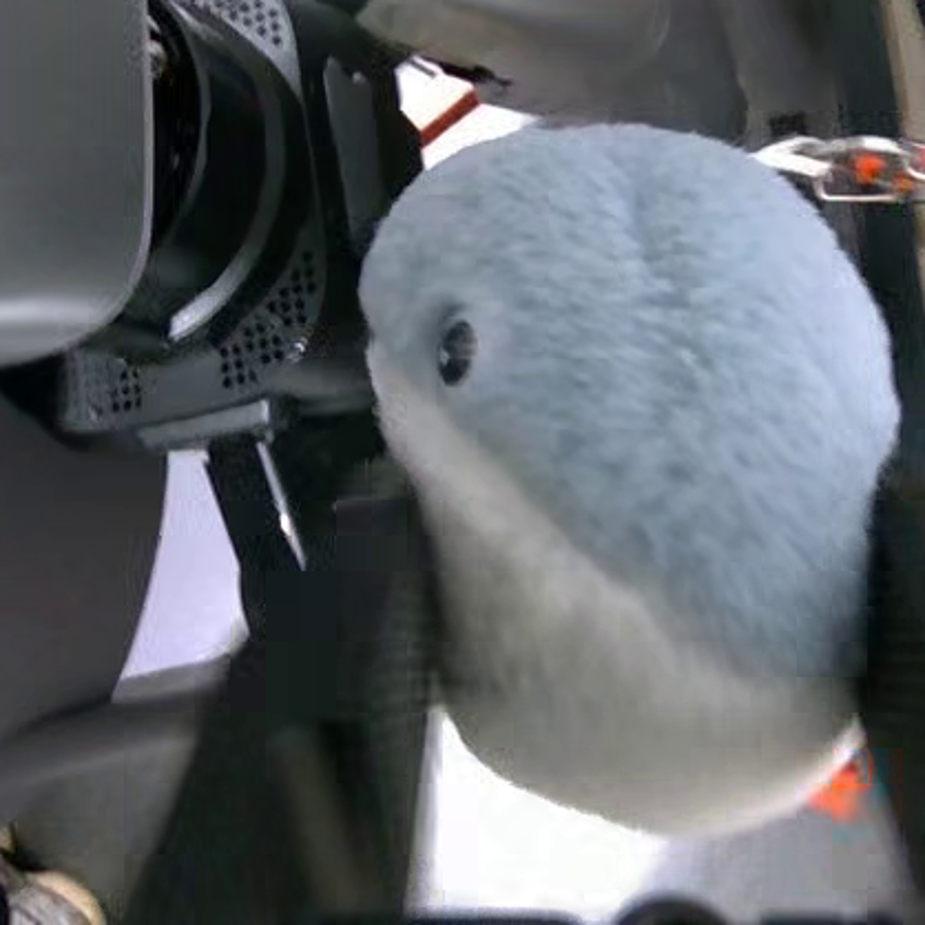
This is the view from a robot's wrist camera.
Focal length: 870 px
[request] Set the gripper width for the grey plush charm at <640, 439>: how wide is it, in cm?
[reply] 4.7 cm
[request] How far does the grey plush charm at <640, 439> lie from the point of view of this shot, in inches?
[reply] 2.8 in
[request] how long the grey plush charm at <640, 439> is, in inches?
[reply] 2.8 in
